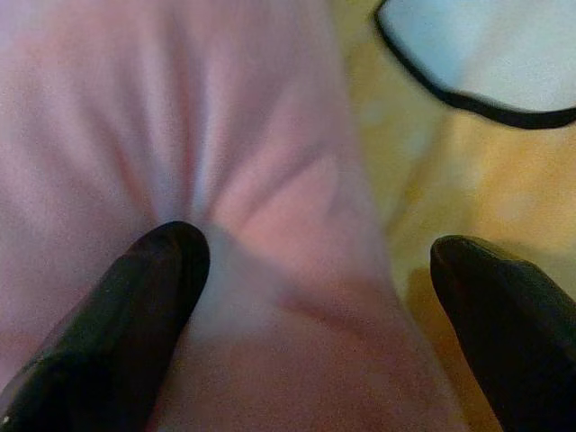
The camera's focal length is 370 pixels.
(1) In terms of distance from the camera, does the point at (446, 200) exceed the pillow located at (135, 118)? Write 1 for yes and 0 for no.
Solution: 1
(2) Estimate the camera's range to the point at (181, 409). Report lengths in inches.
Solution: 3.1 inches
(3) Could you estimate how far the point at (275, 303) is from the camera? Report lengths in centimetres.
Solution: 9.2 centimetres
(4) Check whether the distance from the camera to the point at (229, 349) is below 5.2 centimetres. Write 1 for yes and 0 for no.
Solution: 0
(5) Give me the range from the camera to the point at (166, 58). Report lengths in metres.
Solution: 0.088 metres
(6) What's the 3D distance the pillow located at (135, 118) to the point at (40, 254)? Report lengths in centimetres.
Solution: 3.7 centimetres
